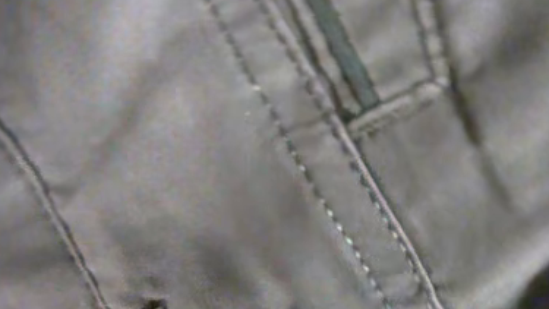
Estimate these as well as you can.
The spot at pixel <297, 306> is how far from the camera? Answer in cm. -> 9.4
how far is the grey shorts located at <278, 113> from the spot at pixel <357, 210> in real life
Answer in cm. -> 2.3
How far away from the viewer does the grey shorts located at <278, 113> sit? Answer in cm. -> 8.7
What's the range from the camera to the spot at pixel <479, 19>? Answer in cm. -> 8.0
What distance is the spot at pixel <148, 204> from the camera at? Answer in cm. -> 9.7
